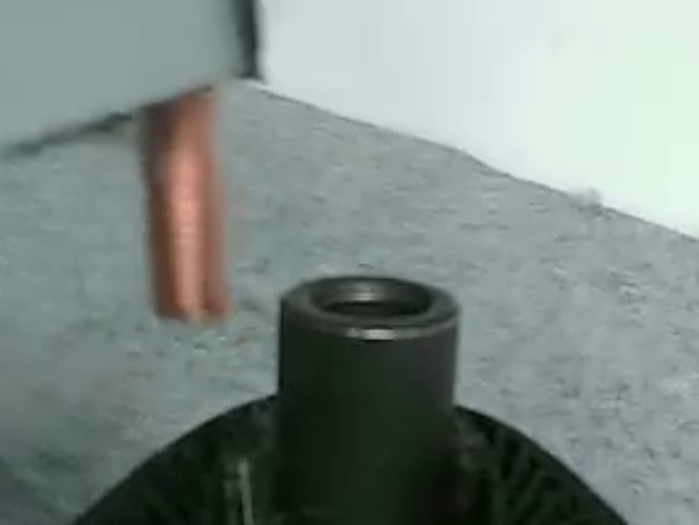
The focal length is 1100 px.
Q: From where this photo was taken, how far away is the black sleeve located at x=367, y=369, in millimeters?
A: Roughly 109 millimeters.
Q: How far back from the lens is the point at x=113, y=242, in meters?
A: Roughly 0.446 meters.
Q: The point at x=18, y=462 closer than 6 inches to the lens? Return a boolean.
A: False
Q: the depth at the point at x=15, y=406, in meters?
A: Roughly 0.351 meters from the viewpoint.
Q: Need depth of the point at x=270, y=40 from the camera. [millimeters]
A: The camera is 591 millimeters from the point at x=270, y=40.
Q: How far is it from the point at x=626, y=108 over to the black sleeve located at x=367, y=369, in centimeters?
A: Around 39.7 centimeters, point to point.
